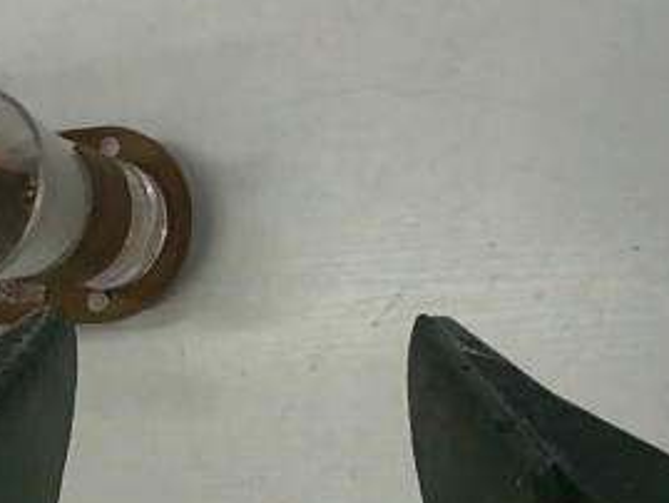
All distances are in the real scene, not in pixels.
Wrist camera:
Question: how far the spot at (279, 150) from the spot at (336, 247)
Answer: ~5.8 cm

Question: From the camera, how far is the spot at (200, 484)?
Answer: ~48.0 cm

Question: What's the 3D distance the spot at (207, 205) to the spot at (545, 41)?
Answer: ~18.2 cm

